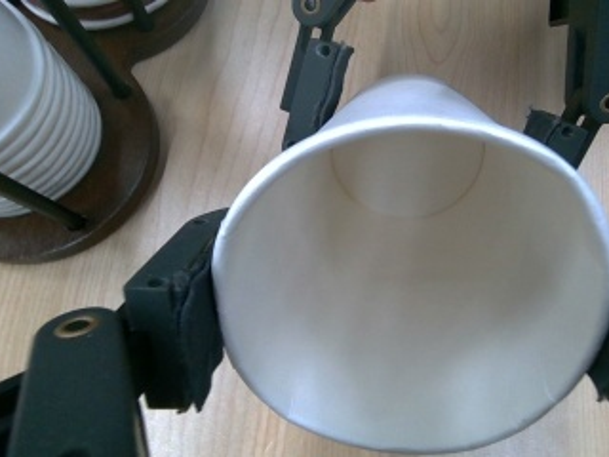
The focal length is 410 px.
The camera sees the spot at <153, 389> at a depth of 7.0 cm.
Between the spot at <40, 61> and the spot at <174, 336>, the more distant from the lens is the spot at <40, 61>.
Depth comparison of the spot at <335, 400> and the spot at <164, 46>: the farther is the spot at <164, 46>.
